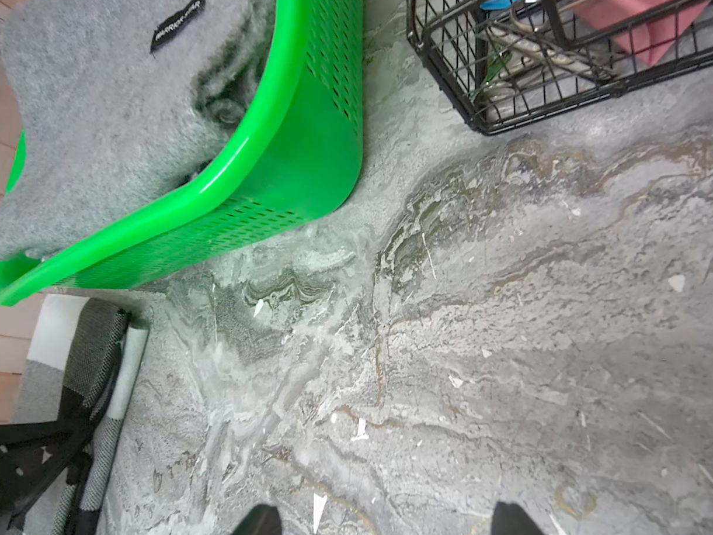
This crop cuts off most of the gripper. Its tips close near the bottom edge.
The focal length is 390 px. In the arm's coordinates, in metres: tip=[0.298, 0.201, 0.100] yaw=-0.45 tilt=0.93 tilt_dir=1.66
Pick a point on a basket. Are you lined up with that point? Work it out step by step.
Basket: pixel (281, 177)
Spot straight below the gripper: (516, 486)
Error right in the image ≈ -0.087 m
Error up in the image ≈ 0.134 m
Image right, in the arm's axes = (cos(yaw), sin(yaw)) = (cos(-0.45), sin(-0.45)) = (0.900, -0.435)
Image up, in the arm's axes = (-sin(yaw), cos(yaw)) = (0.435, 0.900)
Move = error right × image right + error up × image up = -0.087 × (0.900, -0.435) + 0.134 × (0.435, 0.900) = (-0.020, 0.158) m
Goal = tip + move = (0.298, 0.201) + (-0.020, 0.158) = (0.278, 0.359) m
Length of the move = √((-0.020)² + 0.158²) = 0.159 m
Lined up (within 0.02 m)? 0.159 ≥ 0.02, so no
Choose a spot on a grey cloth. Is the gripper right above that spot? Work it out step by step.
Grey cloth: pixel (133, 113)
Spot straight below the gripper: (516, 486)
Error right in the image ≈ -0.166 m
Error up in the image ≈ 0.178 m
Image right, in the arm's axes = (cos(yaw), sin(yaw)) = (cos(-0.45), sin(-0.45)) = (0.900, -0.435)
Image up, in the arm's axes = (-sin(yaw), cos(yaw)) = (0.435, 0.900)
Move = error right × image right + error up × image up = -0.166 × (0.900, -0.435) + 0.178 × (0.435, 0.900) = (-0.072, 0.232) m
Goal = tip + move = (0.298, 0.201) + (-0.072, 0.232) = (0.226, 0.433) m
Length of the move = √((-0.072)² + 0.232²) = 0.243 m
Lined up (within 0.02 m)? 0.243 ≥ 0.02, so no
